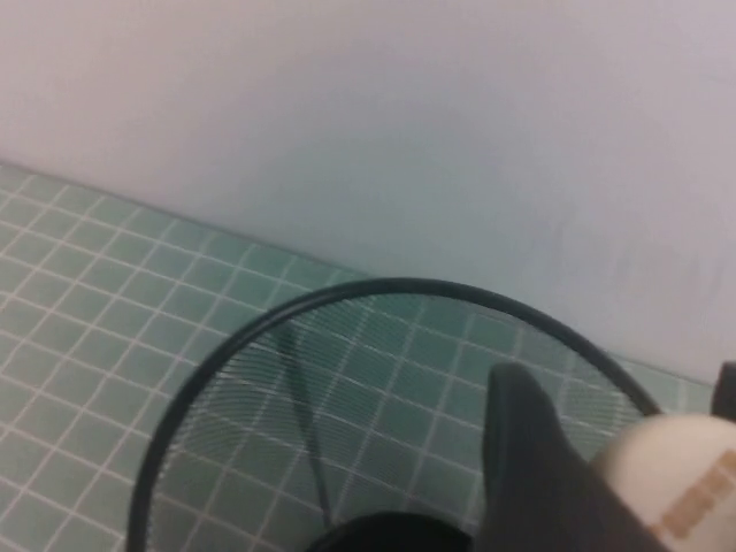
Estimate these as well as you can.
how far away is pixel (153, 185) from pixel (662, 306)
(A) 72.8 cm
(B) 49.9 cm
B
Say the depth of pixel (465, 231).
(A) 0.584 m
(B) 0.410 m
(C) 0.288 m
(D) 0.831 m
A
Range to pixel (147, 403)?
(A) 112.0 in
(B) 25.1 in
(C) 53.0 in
B
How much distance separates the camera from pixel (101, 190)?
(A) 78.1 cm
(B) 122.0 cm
A
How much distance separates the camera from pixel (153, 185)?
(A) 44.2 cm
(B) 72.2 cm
B
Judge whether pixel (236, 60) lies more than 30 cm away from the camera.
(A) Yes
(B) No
A
